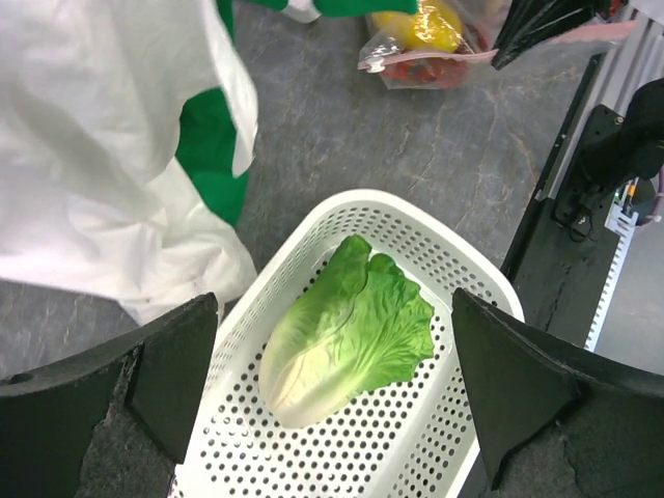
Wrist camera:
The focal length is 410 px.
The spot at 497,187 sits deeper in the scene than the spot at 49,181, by 27.3 cm.
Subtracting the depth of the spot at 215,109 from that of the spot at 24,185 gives -11.7 cm.
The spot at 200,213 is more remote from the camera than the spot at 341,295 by 7.4 cm.
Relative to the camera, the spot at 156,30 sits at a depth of 18.9 cm.
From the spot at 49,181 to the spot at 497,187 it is 46.7 cm.
